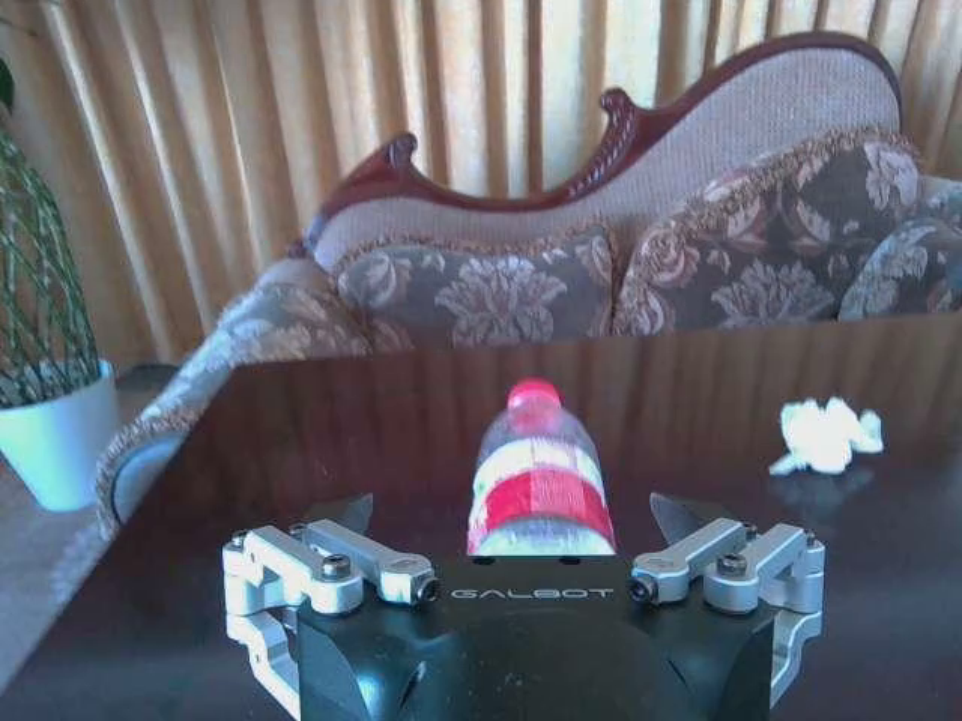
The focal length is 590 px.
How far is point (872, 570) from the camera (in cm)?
27.5
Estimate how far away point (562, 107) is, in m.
2.020
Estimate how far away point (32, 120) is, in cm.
191.0
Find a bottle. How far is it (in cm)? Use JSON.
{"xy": [538, 503], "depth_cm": 23.9}
